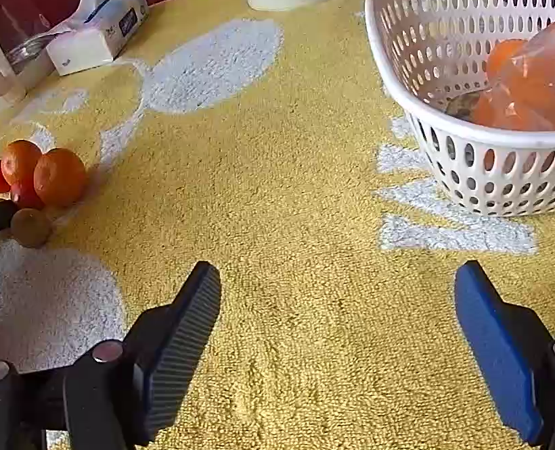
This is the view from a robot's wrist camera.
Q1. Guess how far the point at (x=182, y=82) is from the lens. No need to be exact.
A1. 33cm

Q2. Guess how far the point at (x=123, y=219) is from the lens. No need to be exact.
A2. 24cm

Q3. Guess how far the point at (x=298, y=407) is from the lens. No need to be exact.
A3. 15cm

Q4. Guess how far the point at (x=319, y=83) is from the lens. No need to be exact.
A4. 28cm

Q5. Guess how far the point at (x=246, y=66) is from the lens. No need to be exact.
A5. 32cm

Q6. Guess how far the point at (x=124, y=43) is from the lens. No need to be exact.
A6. 45cm

